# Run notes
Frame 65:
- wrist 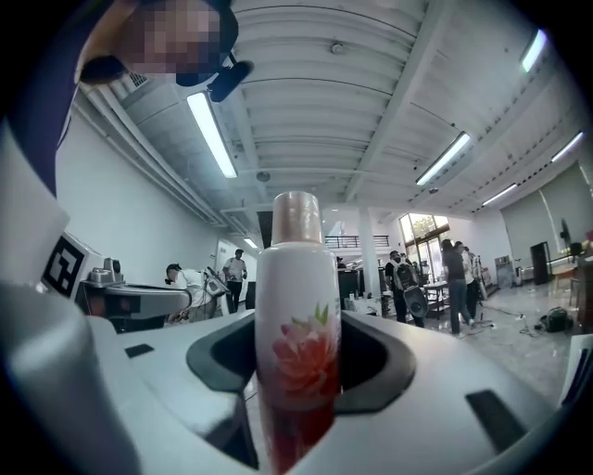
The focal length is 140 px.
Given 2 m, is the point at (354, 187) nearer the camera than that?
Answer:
No.
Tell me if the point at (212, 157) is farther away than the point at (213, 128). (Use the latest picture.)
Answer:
Yes.
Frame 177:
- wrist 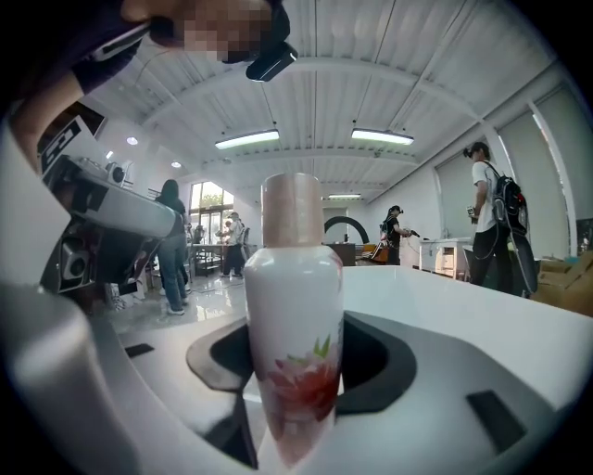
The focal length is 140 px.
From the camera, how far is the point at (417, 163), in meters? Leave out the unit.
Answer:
2.78
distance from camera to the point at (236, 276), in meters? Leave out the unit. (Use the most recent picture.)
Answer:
3.22
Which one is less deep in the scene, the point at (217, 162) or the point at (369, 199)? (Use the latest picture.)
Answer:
point at (217, 162)
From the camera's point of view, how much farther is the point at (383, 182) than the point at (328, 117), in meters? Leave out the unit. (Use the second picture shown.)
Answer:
2.53
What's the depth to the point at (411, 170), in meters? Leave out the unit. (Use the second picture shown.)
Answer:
3.16
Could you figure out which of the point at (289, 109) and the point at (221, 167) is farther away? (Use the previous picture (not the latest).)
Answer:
point at (221, 167)
